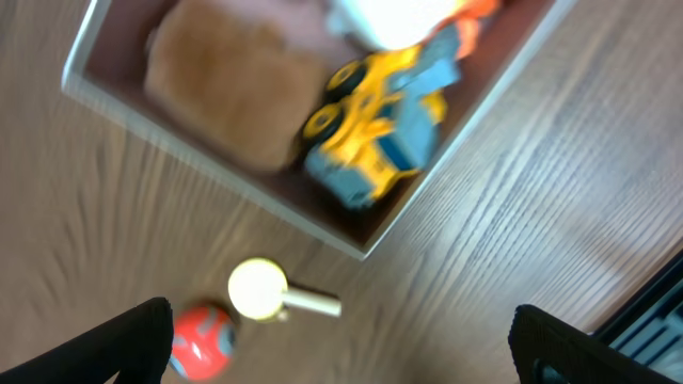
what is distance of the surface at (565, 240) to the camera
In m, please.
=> 0.316 metres
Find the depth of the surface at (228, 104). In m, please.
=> 0.187 metres
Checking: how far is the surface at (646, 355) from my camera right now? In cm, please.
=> 34.7 centimetres
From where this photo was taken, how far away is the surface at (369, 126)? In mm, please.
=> 195 millimetres
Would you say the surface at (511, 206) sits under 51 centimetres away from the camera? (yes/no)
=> yes
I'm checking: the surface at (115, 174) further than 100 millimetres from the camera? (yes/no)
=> yes
